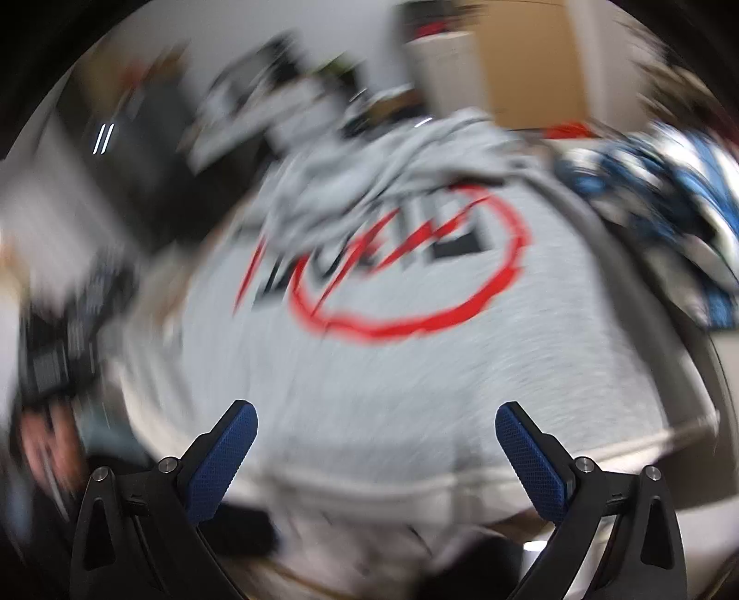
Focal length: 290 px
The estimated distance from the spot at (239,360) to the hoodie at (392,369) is 14.7 cm.
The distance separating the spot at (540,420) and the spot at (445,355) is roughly 7.7 cm.
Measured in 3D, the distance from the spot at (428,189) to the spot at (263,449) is 33.0 cm.
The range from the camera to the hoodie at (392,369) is 19.2 cm.
